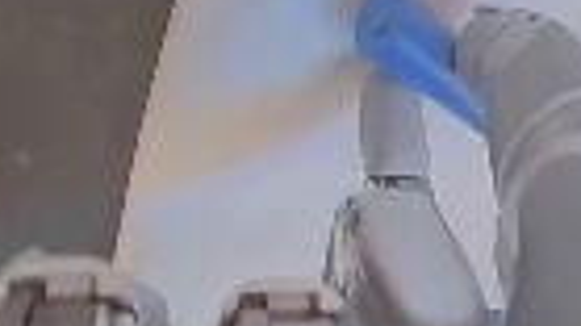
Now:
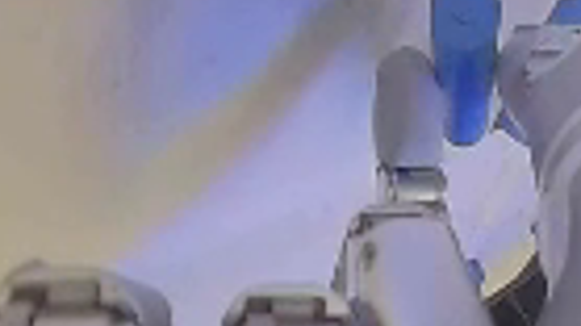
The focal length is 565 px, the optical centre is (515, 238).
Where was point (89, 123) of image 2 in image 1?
[307, 60]
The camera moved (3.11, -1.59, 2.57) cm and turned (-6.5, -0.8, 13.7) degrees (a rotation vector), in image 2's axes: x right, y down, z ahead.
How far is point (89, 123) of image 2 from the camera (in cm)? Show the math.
In image 1: (307, 60)
Lens distortion: too large to triangulate
Estimated depth ≈ 9.4 cm
